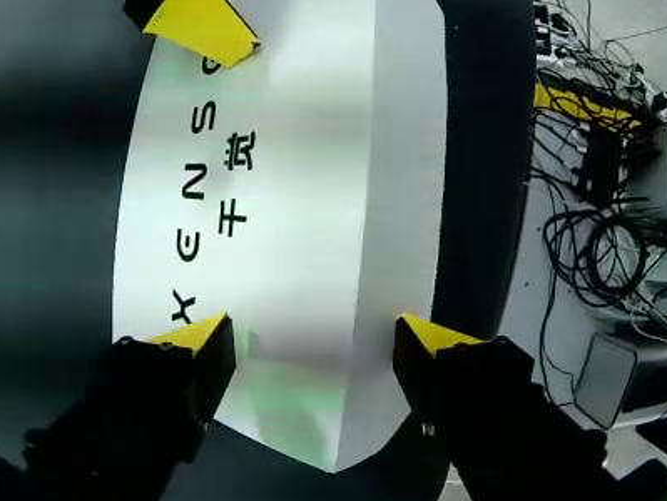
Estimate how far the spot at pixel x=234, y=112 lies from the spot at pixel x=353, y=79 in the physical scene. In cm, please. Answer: ~5.0cm
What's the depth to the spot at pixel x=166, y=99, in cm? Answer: Estimated at 14.7cm.
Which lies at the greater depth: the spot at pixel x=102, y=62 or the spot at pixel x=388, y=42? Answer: The spot at pixel x=102, y=62 is further away.
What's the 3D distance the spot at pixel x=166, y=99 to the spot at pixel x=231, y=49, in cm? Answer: The distance is about 5.6cm.
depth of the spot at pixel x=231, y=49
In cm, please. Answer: 11.2cm.
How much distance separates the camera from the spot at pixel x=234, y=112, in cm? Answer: Estimated at 12.3cm.
